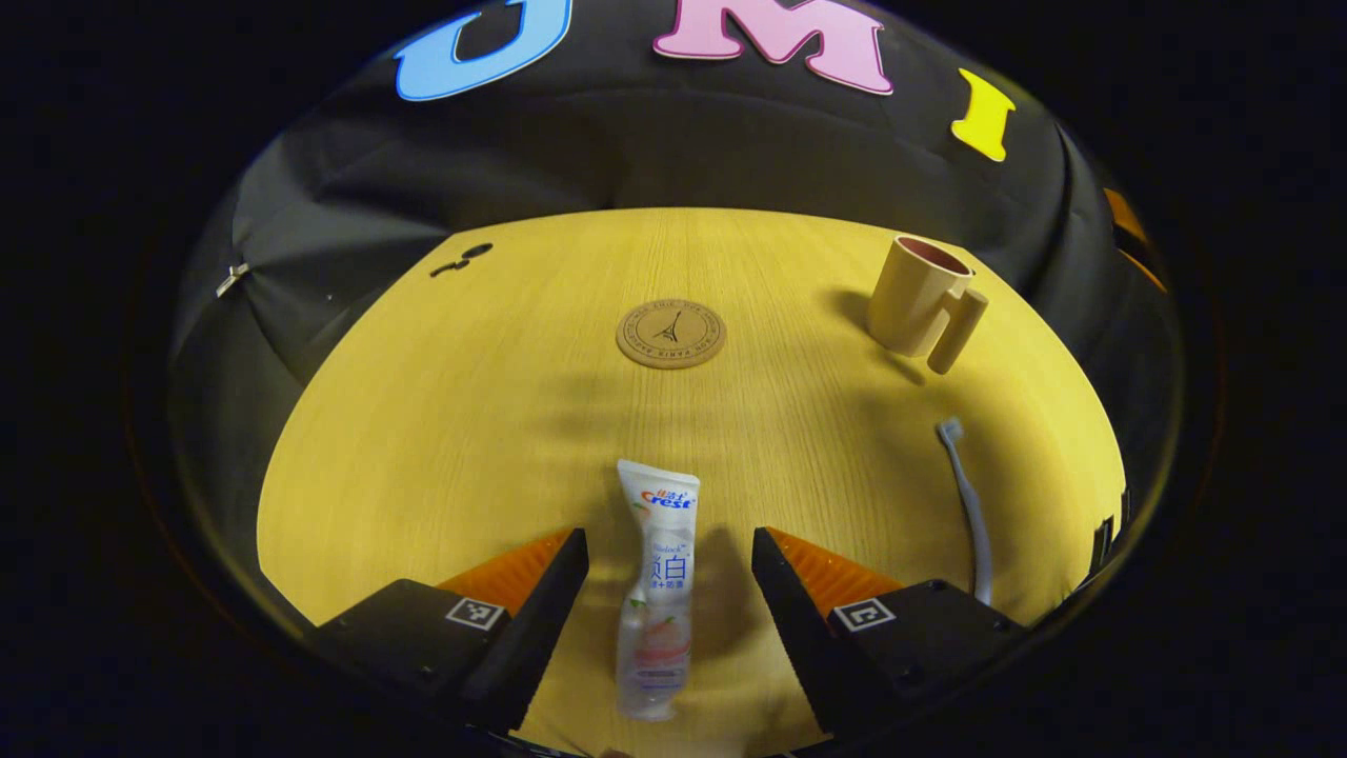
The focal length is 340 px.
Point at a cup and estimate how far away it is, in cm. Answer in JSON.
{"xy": [923, 312], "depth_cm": 22.3}
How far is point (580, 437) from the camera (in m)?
0.21
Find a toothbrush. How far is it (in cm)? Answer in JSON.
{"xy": [947, 430], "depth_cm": 20.2}
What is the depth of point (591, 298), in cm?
31.7
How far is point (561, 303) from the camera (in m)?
0.31
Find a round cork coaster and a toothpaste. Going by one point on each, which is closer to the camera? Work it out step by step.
Round cork coaster: pixel (670, 330), depth ≈ 27.8 cm
Toothpaste: pixel (661, 491), depth ≈ 15.2 cm
Comparison: 15.2 < 27.8
Closer to the camera: toothpaste
